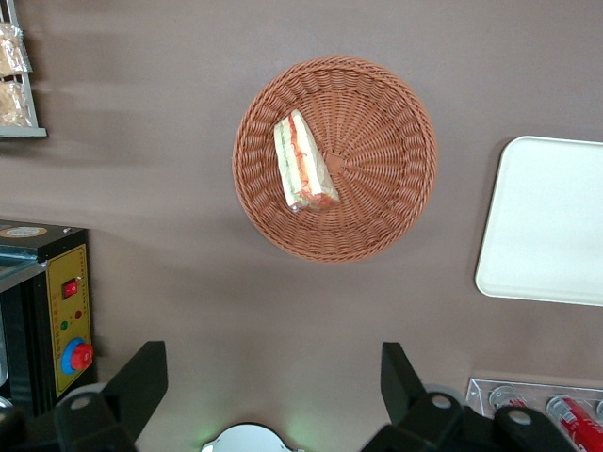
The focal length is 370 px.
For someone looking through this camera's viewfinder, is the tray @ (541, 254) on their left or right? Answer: right
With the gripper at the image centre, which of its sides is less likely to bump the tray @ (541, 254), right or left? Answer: left
